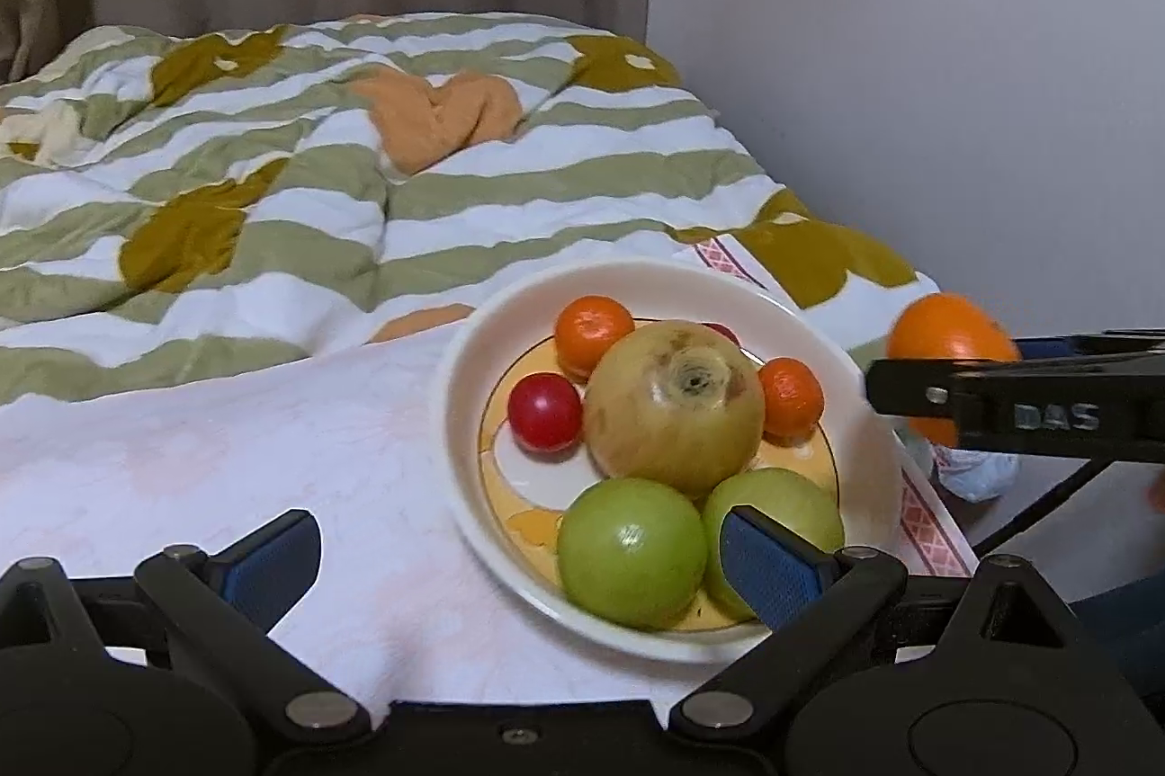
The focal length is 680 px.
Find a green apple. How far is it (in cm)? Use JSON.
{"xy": [632, 555], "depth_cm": 20.7}
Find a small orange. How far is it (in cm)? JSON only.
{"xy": [592, 324], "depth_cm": 29.1}
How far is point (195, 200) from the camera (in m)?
0.661
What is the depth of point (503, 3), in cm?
127.5
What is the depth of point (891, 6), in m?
0.679
